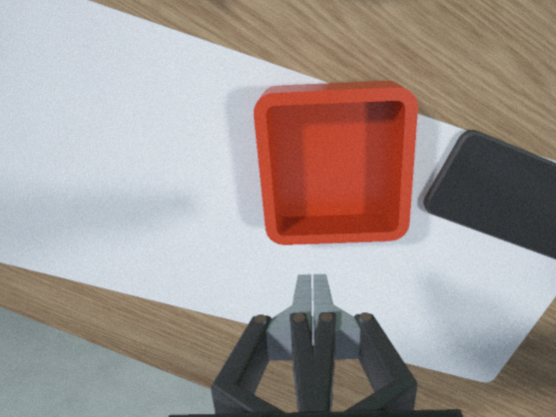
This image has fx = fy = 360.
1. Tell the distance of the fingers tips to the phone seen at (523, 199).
19.4cm
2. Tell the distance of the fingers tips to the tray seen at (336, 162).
11.7cm
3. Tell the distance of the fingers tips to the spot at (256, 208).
12.6cm
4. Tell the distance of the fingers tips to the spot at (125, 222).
19.2cm
